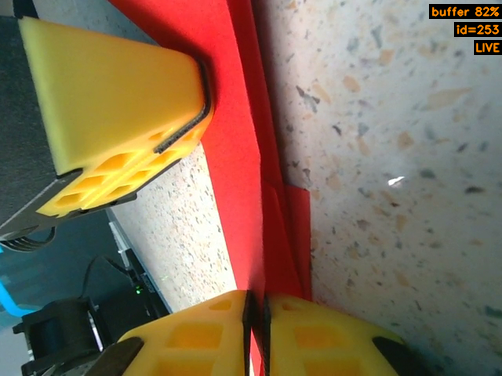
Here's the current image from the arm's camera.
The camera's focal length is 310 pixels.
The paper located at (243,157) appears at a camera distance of 3 inches.
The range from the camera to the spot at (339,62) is 2 inches.
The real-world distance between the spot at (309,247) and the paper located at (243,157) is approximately 1 inch.
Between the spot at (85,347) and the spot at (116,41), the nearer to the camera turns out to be the spot at (116,41).
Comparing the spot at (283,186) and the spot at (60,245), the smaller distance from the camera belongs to the spot at (283,186).
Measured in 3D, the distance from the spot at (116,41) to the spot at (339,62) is 2 inches.
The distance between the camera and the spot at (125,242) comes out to 21 inches.
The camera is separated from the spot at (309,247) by 3 inches.
